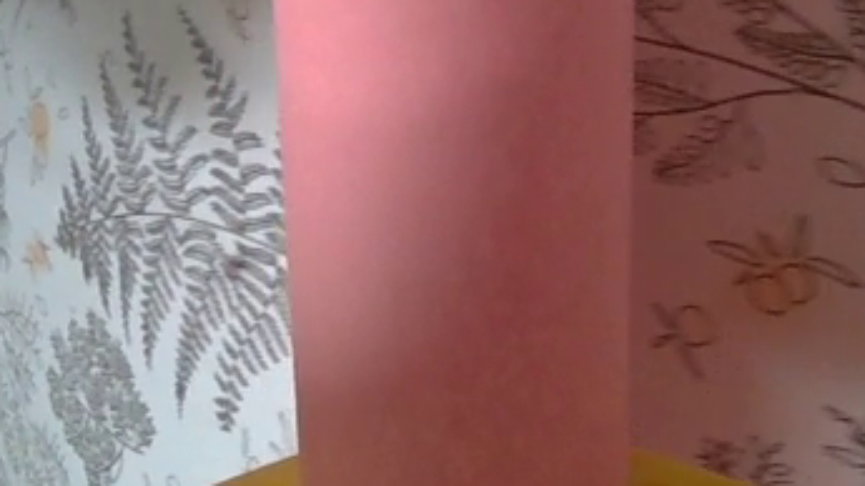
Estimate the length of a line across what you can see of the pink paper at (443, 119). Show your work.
Actual size ≈ 2.0 cm
Edges: (285, 123), (629, 116)
Size in the image = √((629 - 285)² + (123 - 116)²) = 344 px
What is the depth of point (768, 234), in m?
0.12
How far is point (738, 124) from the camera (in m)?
0.12
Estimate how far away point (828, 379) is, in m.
0.12
